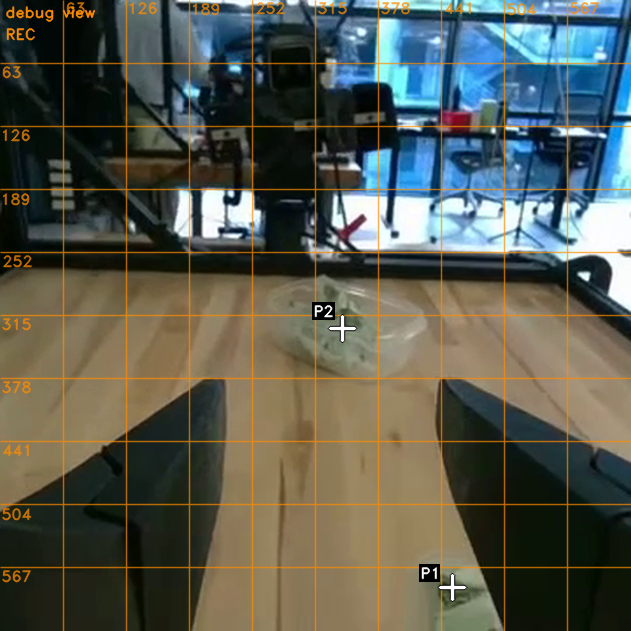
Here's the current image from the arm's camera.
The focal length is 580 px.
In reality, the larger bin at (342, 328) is 14 cm wide.
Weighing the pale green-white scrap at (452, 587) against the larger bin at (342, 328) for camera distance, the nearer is the pale green-white scrap.
